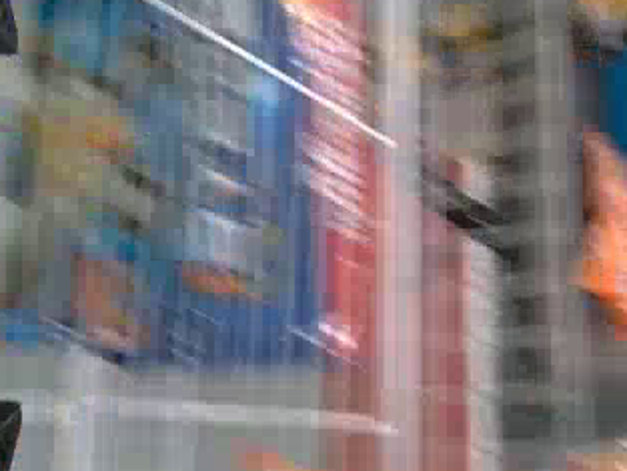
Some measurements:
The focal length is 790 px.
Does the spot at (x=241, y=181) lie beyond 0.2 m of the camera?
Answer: Yes.
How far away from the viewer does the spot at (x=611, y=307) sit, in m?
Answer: 1.266 m.
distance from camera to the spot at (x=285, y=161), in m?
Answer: 0.424 m.
